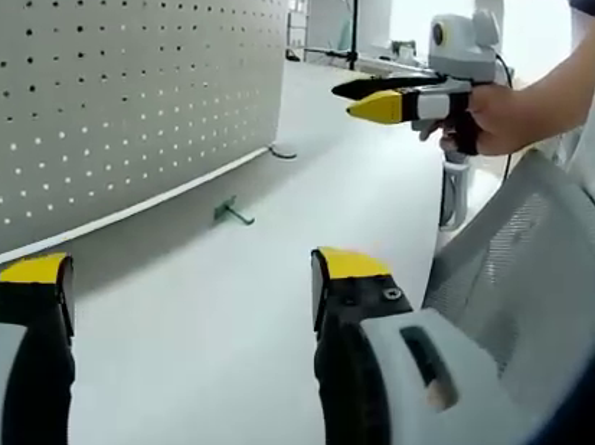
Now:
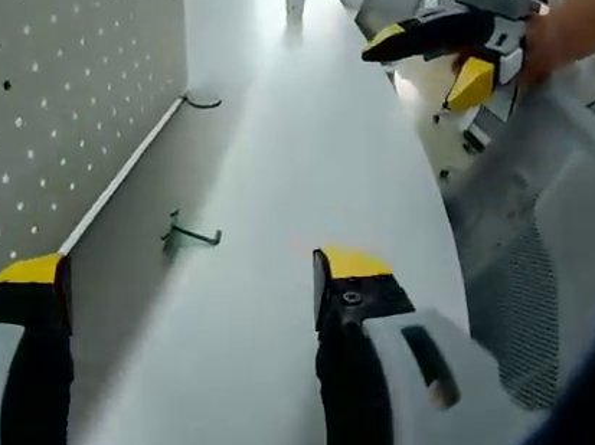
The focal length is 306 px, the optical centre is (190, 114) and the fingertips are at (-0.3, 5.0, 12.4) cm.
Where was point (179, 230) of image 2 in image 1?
[229, 209]
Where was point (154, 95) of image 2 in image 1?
[238, 140]
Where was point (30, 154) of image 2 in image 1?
[125, 142]
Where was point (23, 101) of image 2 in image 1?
[132, 111]
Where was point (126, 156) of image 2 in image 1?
[198, 173]
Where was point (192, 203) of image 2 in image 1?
[244, 200]
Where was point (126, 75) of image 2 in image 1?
[217, 118]
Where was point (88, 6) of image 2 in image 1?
[202, 66]
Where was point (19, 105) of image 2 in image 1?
[128, 113]
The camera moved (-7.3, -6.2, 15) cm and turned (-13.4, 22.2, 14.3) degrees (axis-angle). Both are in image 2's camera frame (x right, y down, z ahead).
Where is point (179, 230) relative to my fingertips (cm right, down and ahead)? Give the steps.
Same point in image 1: (229, 209)
Lens distortion: small
Without the rotation = (229, 209) rotated by (13.4, -22.2, -14.3) degrees = (123, 138)
Shift in y = 138 − 230 = -92 px
Pixels from centre = 138 − 114 = 24 px
Depth = (focal length × move down − pixels from centre × move ahead) ÷ shift = (306 × (-6.2) − 24 × 15) ÷ (-92) = (-1897.2 − 360) ÷ (-92) = -2257.2 ÷ (-92) = 24.5 cm
Right of the camera ≈ -0.9 cm
Down from the camera ≈ 9.8 cm
Offset = (right, down, depth) − fingertips = (-0.9, 9.8, 24.5) − (-0.3, 5.0, 12.4) = (-0.6, 4.8, 12.1) cm
Is that point where the fingertips would close? no
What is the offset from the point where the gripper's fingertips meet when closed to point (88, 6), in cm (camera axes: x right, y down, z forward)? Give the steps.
Same point in image 1: (202, 66)
Lens distortion: too large to triangulate
Depth by eye ≈ 21.7 cm
Right of the camera ≈ -7.8 cm
Down from the camera ≈ -8.4 cm
Offset = (right, down, depth) − fingertips = (-7.8, -8.4, 21.7) − (-0.3, 5.0, 12.4) = (-7.5, -13.4, 9.3) cm
Is that point where the fingertips would close? no
